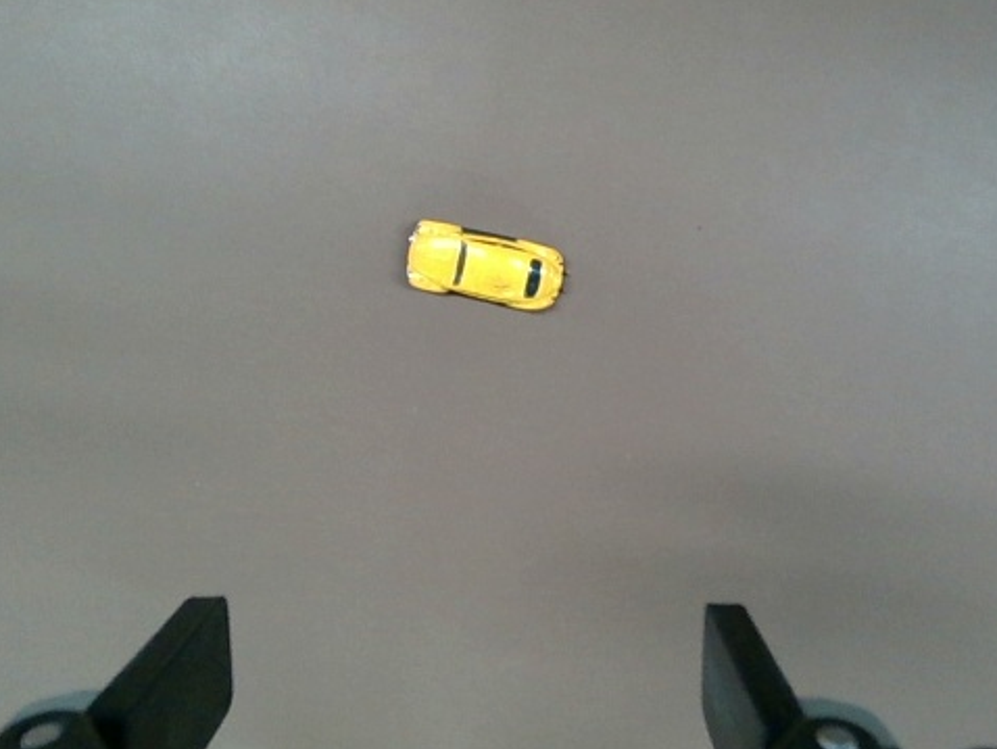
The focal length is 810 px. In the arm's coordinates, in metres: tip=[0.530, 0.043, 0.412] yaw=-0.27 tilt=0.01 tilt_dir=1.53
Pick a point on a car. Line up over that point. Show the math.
Car: at (487, 266)
Going straight down, the gripper lands at: (507, 347)
Offset right in the image ≈ -0.011 m
Offset up in the image ≈ 0.059 m
Image right, in the arm's axes = (cos(yaw), sin(yaw)) = (cos(-0.27), sin(-0.27)) = (0.964, -0.267)
Image up, in the arm's axes = (-sin(yaw), cos(yaw)) = (0.267, 0.964)
Move = offset right × image right + offset up × image up = -0.011 × (0.964, -0.267) + 0.059 × (0.267, 0.964) = (0.005, 0.060) m
New position = tip + move = (0.530, 0.043) + (0.005, 0.060) = (0.535, 0.103) m
Length of the move = √(0.005² + 0.060²) = 0.060 m
Lined up before moving (within 0.02 m)? 0.060 ≥ 0.02, so no
